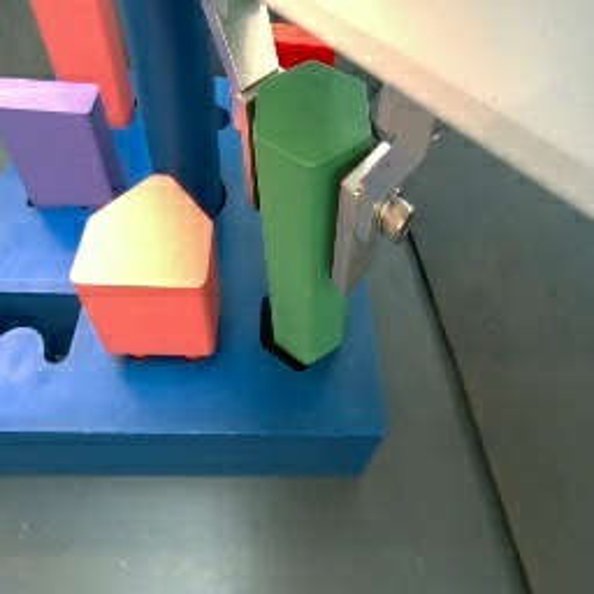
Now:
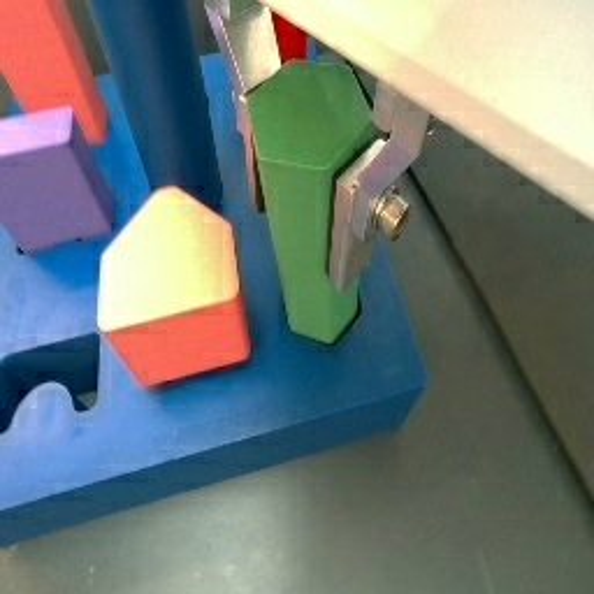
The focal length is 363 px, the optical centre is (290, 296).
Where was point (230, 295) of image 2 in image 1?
[198, 284]
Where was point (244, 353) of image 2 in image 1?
[209, 349]
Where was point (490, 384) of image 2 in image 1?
[457, 462]
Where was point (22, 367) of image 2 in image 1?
[4, 308]
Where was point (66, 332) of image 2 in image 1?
[51, 286]
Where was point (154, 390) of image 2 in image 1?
[118, 362]
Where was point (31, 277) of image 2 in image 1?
[32, 228]
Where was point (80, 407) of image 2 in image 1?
[50, 358]
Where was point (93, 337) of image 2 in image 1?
[75, 298]
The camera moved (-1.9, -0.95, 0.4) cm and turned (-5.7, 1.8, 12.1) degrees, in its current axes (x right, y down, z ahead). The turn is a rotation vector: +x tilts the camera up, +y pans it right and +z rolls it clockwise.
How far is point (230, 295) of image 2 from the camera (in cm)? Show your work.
Match in image 1: (198, 284)
Lens distortion: small
Without the rotation = (198, 284) rotated by (5.7, -1.8, -12.1) degrees = (181, 269)
Shift in x = 181 - 230 = -49 px
Pixels from centre = 181 - 290 = -109 px
Depth = (focal length * move right - pixels from centre * move ahead) / shift = (363 * (-1.9) - (-109) * 0.4) / (-49) = (-689.7 - (-43.6)) / (-49) = -646.1 / (-49) = 13.2 cm
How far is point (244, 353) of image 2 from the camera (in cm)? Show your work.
Match in image 1: (209, 349)
Lens distortion: small, but non-square pixels can throw off triangulation
Depth ≈ 16.4 cm
